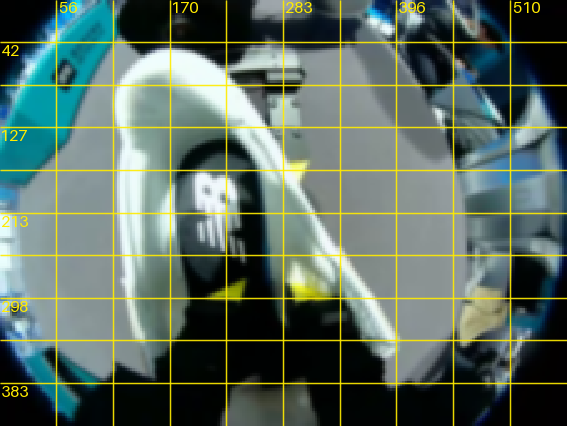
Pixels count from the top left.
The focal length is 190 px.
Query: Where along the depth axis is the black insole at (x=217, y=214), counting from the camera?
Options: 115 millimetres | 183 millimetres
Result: 115 millimetres
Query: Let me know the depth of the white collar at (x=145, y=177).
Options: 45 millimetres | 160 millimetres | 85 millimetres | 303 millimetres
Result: 85 millimetres
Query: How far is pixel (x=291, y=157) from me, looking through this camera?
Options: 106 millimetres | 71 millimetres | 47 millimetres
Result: 106 millimetres
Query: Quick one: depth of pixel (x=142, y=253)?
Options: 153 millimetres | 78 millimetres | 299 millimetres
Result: 78 millimetres
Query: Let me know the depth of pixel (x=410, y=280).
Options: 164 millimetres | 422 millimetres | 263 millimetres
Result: 164 millimetres
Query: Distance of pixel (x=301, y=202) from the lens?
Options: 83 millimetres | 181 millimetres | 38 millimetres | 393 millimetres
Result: 83 millimetres
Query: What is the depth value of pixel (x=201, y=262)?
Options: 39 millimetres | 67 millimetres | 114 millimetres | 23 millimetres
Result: 114 millimetres
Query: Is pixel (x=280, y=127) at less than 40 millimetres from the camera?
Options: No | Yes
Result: No
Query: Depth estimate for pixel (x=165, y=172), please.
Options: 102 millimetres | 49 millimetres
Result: 102 millimetres
